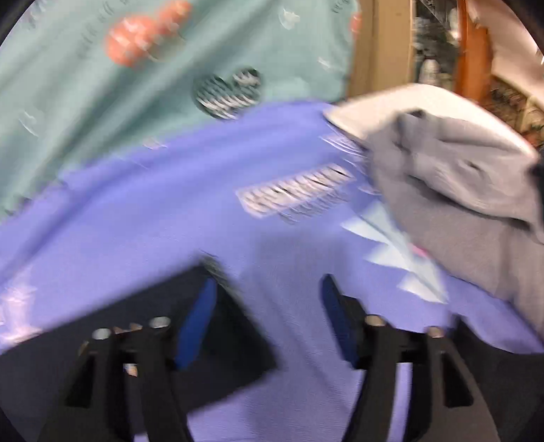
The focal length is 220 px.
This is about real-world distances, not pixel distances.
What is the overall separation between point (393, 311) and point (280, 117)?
343 millimetres

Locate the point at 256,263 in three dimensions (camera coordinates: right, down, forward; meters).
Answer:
(-0.014, 0.040, 0.201)

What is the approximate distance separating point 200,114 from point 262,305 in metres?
0.380

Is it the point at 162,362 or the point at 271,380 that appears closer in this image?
the point at 162,362

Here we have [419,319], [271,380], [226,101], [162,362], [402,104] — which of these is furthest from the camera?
[226,101]

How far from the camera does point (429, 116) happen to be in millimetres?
220

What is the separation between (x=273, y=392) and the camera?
0.124 m

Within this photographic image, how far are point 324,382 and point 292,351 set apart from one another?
0.038 meters

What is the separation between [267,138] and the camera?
0.320m

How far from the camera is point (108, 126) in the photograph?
0.908ft

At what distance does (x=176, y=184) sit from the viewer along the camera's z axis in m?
0.250

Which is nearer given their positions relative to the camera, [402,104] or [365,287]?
[365,287]

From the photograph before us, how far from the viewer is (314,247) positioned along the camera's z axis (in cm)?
21.9

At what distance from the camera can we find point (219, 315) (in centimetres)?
16.5

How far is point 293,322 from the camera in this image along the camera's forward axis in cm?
16.6

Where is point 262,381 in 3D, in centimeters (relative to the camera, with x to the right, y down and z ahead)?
(-0.7, 12.0, 13.0)

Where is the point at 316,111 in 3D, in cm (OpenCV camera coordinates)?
(8.9, -22.0, 39.0)

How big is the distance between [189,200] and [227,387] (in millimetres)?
198

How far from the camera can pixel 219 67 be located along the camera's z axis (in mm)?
343

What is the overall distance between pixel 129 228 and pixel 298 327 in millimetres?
205

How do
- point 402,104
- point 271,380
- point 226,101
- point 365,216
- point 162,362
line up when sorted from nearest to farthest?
point 162,362, point 271,380, point 365,216, point 402,104, point 226,101

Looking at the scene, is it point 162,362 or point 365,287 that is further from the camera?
point 365,287

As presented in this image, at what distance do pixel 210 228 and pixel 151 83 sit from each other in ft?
0.974
